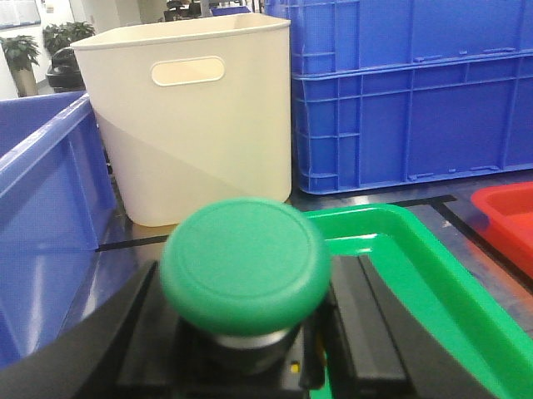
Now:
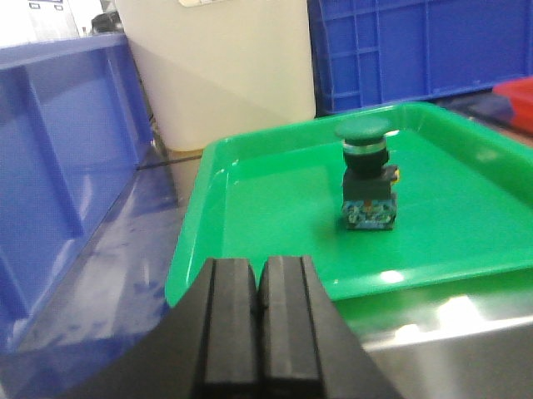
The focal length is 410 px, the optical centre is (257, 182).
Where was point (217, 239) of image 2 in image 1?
out of view
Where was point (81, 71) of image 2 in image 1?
[37, 173]
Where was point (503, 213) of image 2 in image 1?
out of view
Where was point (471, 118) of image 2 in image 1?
[448, 222]
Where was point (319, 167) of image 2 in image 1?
hidden
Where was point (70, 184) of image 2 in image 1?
[17, 325]
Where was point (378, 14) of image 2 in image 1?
[362, 100]
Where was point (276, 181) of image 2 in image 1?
hidden
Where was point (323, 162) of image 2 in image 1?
hidden
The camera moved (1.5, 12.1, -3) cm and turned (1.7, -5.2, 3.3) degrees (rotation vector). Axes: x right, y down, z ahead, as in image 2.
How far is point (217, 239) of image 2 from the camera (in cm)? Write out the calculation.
Match in image 1: out of view, so can't triangulate
Depth by eye ≈ 30.5 cm
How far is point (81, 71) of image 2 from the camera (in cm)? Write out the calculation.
Match in image 1: (37, 173)
Lens distortion: small
Without the rotation = (37, 173) rotated by (-1.7, 5.2, -3.3) degrees = (83, 196)
Disparity in y = 196 - 71 = 125 px
Pixels from centre = 196 - 182 = 14 px
Depth = (focal length * move down - pixels from centre * move ahead) / disparity = (410 * 12.1 - 14 * (-3)) / 125 = (4961 - (-42)) / 125 = 5003 / 125 = 40.0 cm
